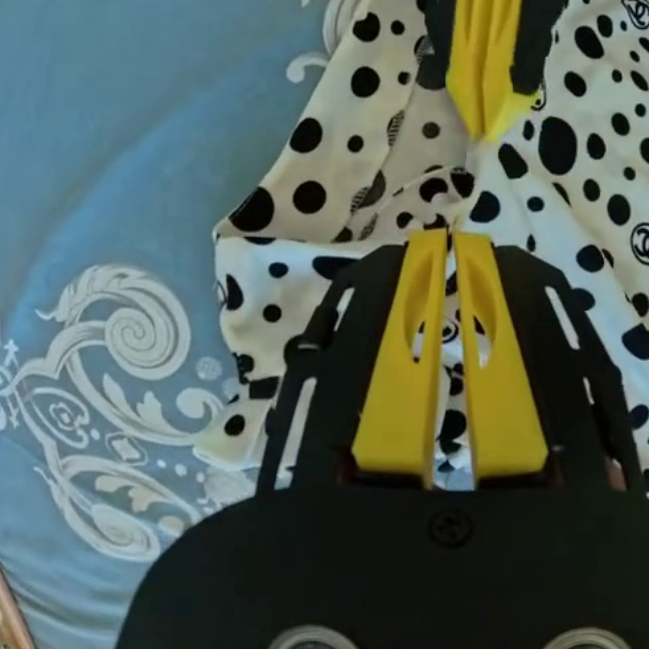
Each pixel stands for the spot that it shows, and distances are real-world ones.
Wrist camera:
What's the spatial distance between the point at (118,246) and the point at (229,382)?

My estimate is 13.3 cm.

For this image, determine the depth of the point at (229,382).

The camera is 28.6 cm from the point at (229,382).

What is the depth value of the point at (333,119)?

Roughly 24.0 cm from the viewpoint.

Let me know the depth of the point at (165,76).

Maybe 24.6 cm.

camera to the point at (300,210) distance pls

It's 25.4 cm away.

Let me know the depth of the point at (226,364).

28.4 cm from the camera.

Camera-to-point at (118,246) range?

Depth: 27.2 cm.

